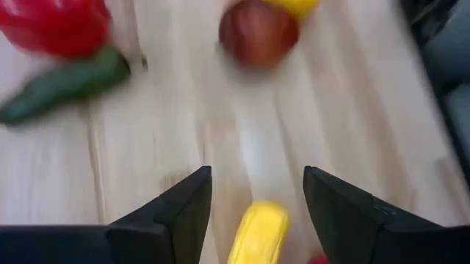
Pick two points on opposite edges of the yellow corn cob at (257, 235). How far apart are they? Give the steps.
True size ≈ 3.9 cm
Edges: (238, 229), (283, 243)
Size in pixels = √((283 − 238)² + (243 − 229)²) = 47 px
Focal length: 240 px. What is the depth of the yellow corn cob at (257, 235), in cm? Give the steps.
Depth = focal length × true size / size in pixels = 240 × 3.9 / 47 = 19.9 cm
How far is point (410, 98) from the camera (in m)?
0.276
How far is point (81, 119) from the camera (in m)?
0.234
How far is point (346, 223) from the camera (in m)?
0.070
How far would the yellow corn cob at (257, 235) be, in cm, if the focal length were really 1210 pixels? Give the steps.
Depth = focal length × true size / size in pixels = 1210 × 3.9 / 47 = 100.4 cm
